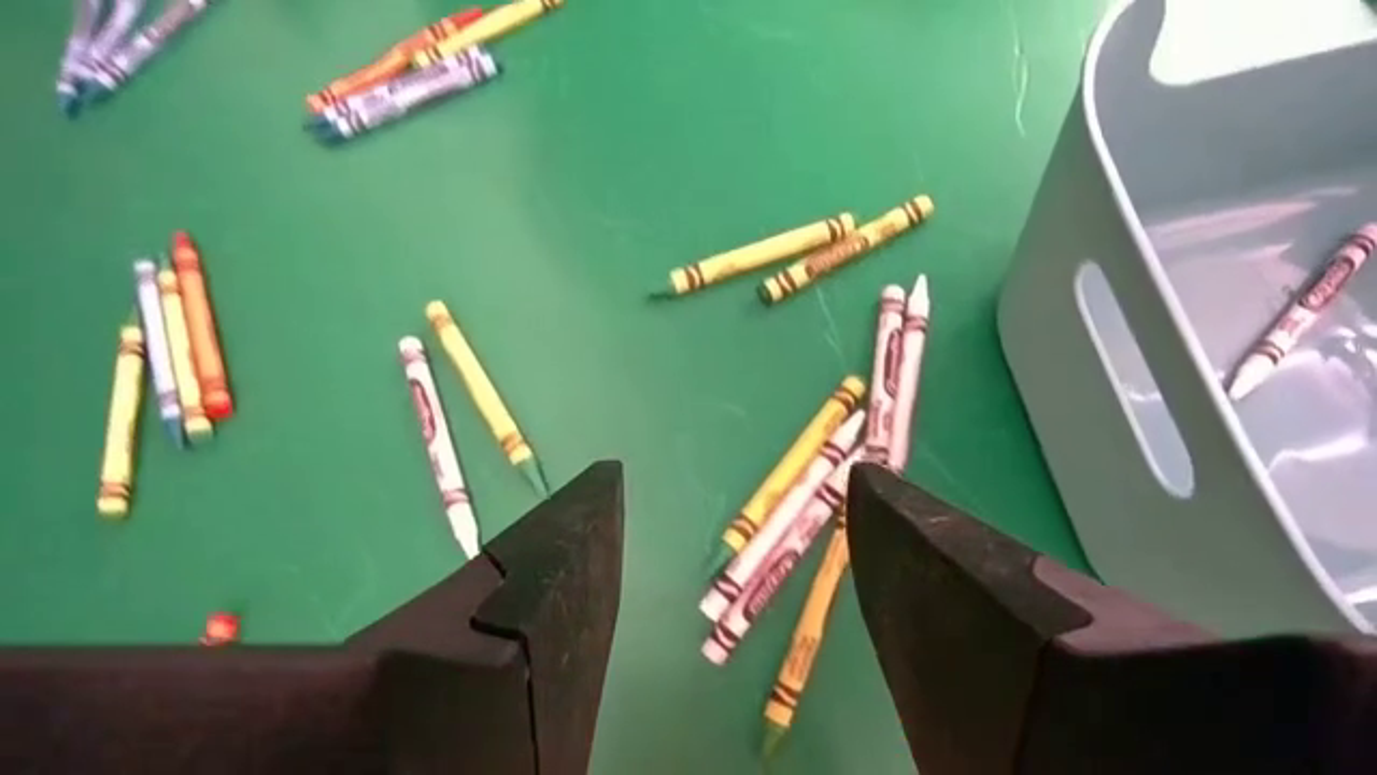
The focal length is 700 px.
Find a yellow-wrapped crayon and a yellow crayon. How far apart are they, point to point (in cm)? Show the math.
Yellow-wrapped crayon: pixel (125, 390), depth ≈ 28.1 cm
Yellow crayon: pixel (911, 214), depth ≈ 28.4 cm
Offset in the image plane ≈ 32.6 cm
Depth offset = 28.4 - 28.1 = 0.3 cm
Straight-line distance = sqrt(offset in the image plane^2 + depth offset^2) = sqrt(32.6^2 + 0.3^2) = 32.6 cm
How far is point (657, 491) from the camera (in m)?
0.260
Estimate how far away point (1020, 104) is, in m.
0.303
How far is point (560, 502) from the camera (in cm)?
8.9
